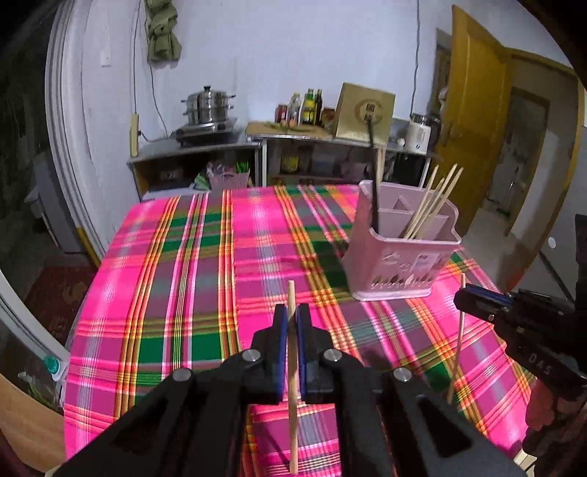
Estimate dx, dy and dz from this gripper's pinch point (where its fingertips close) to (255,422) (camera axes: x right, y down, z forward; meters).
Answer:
(-0.034, 0.137, 0.048)

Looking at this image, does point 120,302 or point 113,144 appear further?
point 113,144

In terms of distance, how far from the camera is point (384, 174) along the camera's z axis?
4.936ft

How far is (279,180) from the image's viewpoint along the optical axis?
1.513m

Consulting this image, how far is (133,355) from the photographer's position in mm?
212

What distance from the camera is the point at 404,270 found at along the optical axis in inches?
10.97

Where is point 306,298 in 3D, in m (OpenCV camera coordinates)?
(0.022, 0.065, 0.309)

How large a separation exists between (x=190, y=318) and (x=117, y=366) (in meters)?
0.129

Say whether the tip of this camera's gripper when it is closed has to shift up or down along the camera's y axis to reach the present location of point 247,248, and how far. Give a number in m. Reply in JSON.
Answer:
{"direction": "up", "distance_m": 0.041}

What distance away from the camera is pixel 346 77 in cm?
115.0

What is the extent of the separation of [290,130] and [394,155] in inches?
32.39

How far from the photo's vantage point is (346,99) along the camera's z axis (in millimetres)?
920

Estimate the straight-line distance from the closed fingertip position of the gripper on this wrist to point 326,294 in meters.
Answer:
0.195

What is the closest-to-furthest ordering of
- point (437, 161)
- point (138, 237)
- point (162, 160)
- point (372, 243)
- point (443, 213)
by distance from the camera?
point (372, 243) → point (443, 213) → point (138, 237) → point (162, 160) → point (437, 161)

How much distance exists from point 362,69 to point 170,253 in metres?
1.619

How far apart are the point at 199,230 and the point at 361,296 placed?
31.6cm

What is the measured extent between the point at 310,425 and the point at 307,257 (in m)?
0.254

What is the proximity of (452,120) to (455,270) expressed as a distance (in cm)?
133.6

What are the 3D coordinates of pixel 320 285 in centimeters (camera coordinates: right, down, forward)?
(4.5, 5.0, 32.8)

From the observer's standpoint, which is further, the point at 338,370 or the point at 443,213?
the point at 443,213

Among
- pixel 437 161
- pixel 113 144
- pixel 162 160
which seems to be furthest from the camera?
pixel 437 161

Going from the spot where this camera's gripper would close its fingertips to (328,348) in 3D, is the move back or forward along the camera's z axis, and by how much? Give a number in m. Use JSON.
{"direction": "back", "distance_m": 0.046}

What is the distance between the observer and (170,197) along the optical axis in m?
0.510

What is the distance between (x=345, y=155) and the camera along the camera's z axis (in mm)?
1420

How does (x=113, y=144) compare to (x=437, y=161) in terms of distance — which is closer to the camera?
(x=113, y=144)

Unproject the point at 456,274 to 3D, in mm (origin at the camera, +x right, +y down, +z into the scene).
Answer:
(327, 44, 354)

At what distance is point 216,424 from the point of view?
0.045m
